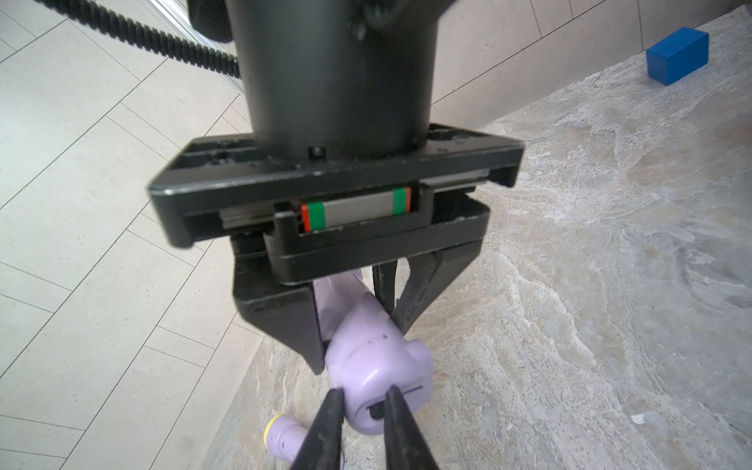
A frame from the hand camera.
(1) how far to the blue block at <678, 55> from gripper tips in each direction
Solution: 296 mm right / 126 mm up / 237 mm forward.
